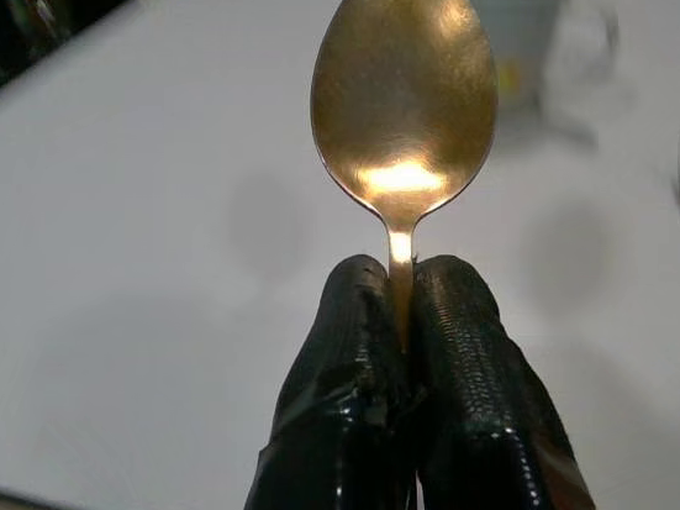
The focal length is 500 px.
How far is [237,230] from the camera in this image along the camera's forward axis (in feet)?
0.77

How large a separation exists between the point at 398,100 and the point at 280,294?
0.11 m

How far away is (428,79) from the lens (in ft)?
0.37

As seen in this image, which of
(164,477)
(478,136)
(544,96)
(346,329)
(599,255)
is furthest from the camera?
(544,96)

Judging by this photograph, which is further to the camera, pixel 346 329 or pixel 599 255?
pixel 599 255

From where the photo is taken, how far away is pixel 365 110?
0.12m

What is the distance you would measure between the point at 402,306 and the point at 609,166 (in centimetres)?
19.6

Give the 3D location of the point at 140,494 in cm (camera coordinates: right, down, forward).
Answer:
(-6.3, 7.5, 16.0)

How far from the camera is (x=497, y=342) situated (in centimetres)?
6.8

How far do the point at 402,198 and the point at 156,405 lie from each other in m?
0.12

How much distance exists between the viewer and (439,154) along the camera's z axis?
0.11 metres

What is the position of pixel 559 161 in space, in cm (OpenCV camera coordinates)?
(11.2, -4.7, 24.6)

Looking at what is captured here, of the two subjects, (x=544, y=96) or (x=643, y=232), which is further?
(x=544, y=96)

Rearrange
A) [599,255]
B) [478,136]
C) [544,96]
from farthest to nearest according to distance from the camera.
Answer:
[544,96], [599,255], [478,136]

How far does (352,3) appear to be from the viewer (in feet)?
0.38

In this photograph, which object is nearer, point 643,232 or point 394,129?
point 394,129

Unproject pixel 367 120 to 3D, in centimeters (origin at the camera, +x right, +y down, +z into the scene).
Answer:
(0.6, -3.1, 11.5)

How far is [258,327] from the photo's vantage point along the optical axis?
19.8 centimetres

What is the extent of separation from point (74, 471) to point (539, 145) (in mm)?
248

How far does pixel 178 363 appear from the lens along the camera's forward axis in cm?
19.1

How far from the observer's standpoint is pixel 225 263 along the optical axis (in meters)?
0.22

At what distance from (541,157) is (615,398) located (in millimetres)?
131

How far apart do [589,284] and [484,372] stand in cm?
15.5
